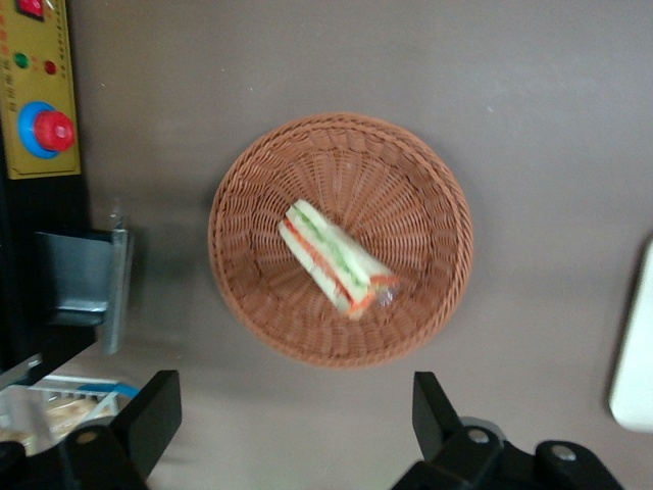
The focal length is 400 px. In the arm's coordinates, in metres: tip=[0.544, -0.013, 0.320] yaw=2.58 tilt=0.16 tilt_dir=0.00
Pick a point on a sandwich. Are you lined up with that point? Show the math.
Sandwich: pixel (334, 260)
Going straight down, the gripper lands at: (352, 228)
Gap right in the picture ≈ -0.014 m
Gap up in the picture ≈ -0.018 m
Picture right, in the arm's axes = (cos(yaw), sin(yaw)) = (cos(2.58), sin(2.58)) = (-0.846, 0.533)
Picture up, in the arm's axes = (-sin(yaw), cos(yaw)) = (-0.533, -0.846)
Move = gap right · picture right + gap up · picture up = -0.014 · (-0.846, 0.533) + (-0.018) · (-0.533, -0.846) = (0.021, 0.008) m
Goal = tip + move = (0.544, -0.013) + (0.021, 0.008) = (0.565, -0.005) m
Distance to move = √(0.021² + 0.008²) = 0.022 m
Lined up (within 0.02 m)? 0.022 ≥ 0.02, so no
